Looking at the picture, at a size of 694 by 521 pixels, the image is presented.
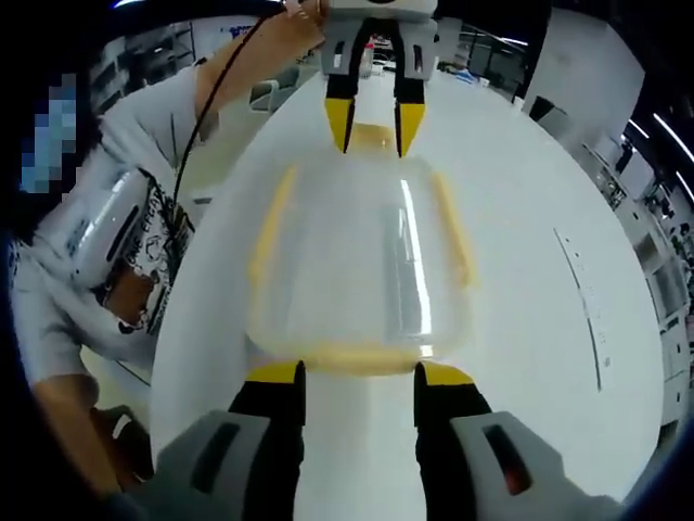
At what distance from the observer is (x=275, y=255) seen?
0.230 meters

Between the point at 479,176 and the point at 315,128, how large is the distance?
0.326m

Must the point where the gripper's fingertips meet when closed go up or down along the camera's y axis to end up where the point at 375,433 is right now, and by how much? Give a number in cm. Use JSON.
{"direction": "down", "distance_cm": 8.2}

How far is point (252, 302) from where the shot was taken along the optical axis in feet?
0.661

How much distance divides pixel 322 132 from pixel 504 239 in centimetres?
36.3

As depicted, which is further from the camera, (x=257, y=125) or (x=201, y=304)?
(x=257, y=125)

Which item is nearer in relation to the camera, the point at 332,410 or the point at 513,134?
the point at 332,410

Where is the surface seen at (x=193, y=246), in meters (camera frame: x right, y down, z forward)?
(-0.205, -0.022, 0.230)

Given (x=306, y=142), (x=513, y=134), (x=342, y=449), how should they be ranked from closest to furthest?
1. (x=342, y=449)
2. (x=306, y=142)
3. (x=513, y=134)

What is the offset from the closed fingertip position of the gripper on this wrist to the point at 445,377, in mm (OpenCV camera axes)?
(26, -6, -41)

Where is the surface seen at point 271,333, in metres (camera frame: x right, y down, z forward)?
(-0.078, 0.062, 0.188)

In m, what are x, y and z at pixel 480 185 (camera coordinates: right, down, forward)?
(0.207, -0.135, 0.332)

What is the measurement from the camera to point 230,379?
16.1 cm

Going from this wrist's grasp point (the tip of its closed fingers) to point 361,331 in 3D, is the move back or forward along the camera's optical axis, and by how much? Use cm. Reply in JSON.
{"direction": "forward", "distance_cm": 6.9}

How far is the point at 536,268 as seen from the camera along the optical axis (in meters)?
0.249

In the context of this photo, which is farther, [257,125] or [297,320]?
[257,125]

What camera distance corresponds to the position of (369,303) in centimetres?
21.1

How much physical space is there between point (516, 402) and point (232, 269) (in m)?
0.330

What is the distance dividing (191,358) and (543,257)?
18.22 inches

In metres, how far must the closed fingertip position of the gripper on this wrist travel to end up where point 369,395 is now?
0.065

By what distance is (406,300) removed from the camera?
0.215 metres

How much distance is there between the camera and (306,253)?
23.5 cm

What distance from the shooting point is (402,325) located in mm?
202

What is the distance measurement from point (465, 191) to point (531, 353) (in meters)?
0.250

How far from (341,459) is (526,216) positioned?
41.9cm

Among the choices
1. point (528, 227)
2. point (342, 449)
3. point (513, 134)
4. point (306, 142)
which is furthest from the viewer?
point (513, 134)

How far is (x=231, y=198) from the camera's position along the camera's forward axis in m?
0.275
